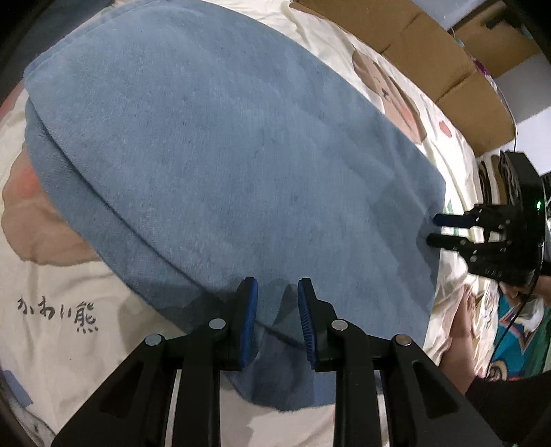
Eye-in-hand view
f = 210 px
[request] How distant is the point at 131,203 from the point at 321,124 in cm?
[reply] My estimate is 17 centimeters.
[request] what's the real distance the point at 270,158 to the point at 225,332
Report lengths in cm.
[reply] Around 12 centimeters, point to point.
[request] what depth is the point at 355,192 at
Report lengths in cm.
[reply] That's 17 centimeters.
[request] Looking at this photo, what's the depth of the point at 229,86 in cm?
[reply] Its depth is about 15 centimeters.
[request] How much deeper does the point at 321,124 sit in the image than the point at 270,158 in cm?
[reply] 3 centimeters more distance.
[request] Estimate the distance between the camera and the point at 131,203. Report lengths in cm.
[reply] About 11 centimeters from the camera.
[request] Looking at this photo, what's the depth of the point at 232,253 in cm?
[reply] The point at 232,253 sits about 13 centimeters away.
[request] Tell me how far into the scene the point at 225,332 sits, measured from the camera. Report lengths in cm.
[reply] 7 centimeters, roughly.
